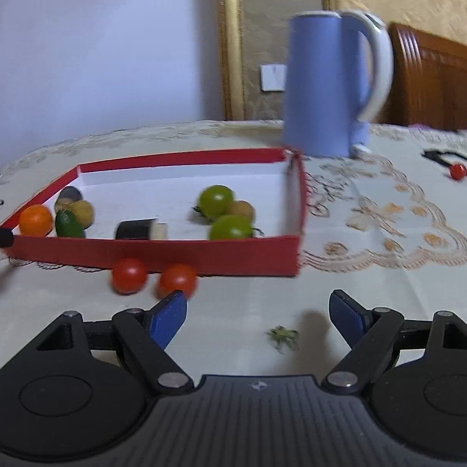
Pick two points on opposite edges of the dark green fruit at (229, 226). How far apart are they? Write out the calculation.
Real size ≈ 3.1 cm
Edge pixels: (210, 227), (251, 226)
Apparent size = √((251 - 210)² + (227 - 226)²) = 41 px
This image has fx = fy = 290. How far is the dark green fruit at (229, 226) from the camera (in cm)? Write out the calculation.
Depth = focal length × real size / apparent size = 290 × 3.1 / 41 = 21.9 cm
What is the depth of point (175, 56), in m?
0.862
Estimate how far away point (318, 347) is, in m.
0.149
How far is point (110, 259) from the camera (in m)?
0.203
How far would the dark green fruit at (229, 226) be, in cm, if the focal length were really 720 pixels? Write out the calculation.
Depth = focal length × real size / apparent size = 720 × 3.1 / 41 = 54.4 cm
